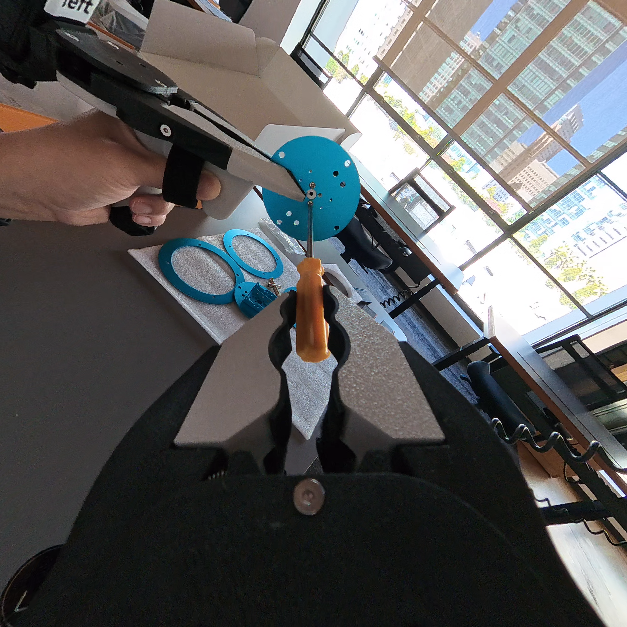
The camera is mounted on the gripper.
**Question:** What's the range from the camera to the spot at pixel (32, 209)?
**Answer:** 0.18 metres.

**Question:** Estimate the distance from the camera to the spot at pixel (510, 388).
**Answer:** 1.22 metres.

**Question:** Tell me the distance from the viewpoint to the spot at pixel (617, 430).
**Answer:** 2.02 metres.

**Question:** What's the depth to the spot at pixel (139, 383)?
**Answer:** 0.24 metres.

**Question:** Estimate, in the real 3D scene, the distance from the spot at pixel (362, 421) to the spot at pixel (139, 383).
**Answer:** 0.25 metres.

**Question:** Checking: how far is the spot at pixel (361, 74) from my camera right now?
**Answer:** 3.30 metres.

**Question:** How far away does the spot at pixel (608, 200) sit from the point where this was shot?
**Answer:** 2.46 metres.

